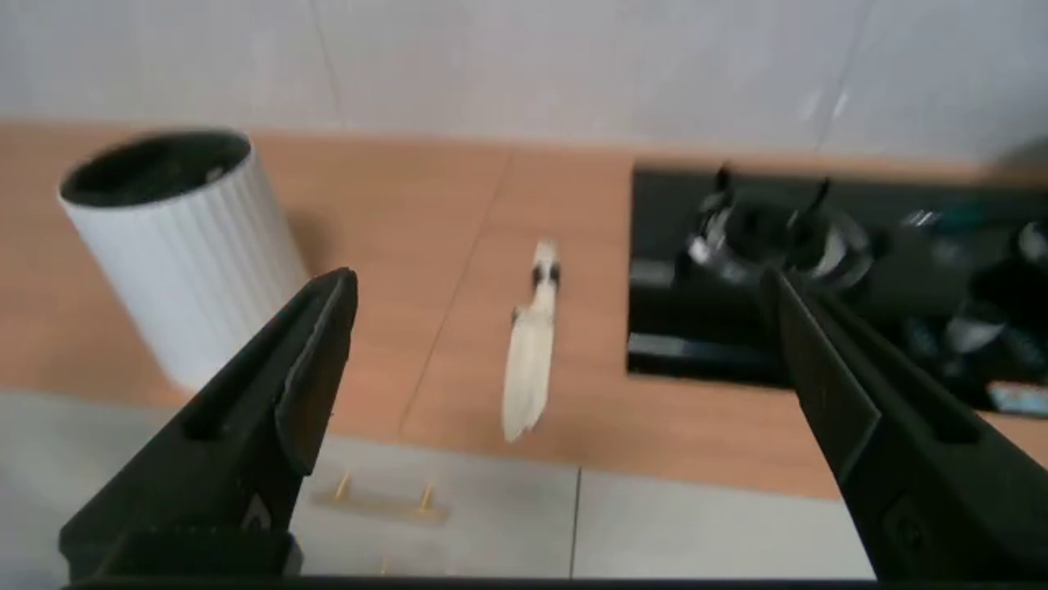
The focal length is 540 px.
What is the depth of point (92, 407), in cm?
49.3
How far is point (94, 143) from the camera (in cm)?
85.9
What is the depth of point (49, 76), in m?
1.02
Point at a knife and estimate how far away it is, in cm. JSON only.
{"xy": [528, 343], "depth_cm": 52.1}
